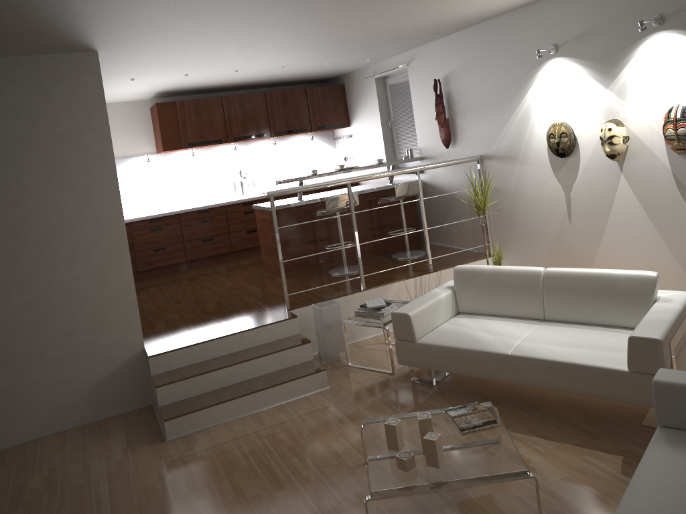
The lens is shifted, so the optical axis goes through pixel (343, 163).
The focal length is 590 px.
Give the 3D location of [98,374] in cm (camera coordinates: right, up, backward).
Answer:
(-187, -162, -449)

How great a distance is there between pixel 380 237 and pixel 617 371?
12.8 feet

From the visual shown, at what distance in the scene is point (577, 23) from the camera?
4.70 meters

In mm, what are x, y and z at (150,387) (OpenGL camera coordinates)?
(-1524, -1774, -4643)

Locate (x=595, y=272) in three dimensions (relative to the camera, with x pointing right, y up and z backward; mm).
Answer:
(1699, -734, -3951)

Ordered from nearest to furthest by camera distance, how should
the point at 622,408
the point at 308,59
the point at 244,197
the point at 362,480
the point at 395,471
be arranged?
the point at 395,471, the point at 362,480, the point at 622,408, the point at 308,59, the point at 244,197

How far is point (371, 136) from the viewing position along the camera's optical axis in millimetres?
8177

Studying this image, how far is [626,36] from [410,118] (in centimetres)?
339

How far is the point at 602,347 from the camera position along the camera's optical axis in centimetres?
352

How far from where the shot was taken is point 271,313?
5088mm

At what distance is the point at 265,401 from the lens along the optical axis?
4.26 metres

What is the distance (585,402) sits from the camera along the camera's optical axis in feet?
12.1

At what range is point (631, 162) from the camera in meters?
4.44

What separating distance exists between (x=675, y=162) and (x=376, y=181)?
453cm

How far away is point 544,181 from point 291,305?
2541mm

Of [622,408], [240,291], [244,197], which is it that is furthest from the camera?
[244,197]

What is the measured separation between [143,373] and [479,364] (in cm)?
262

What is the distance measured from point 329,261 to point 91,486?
3.55 meters

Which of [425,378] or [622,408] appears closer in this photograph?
[622,408]

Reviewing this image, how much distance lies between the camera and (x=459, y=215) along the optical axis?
6.56 metres

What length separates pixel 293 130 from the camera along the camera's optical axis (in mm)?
8348

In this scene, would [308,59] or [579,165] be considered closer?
[579,165]

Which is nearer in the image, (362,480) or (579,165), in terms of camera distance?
(362,480)
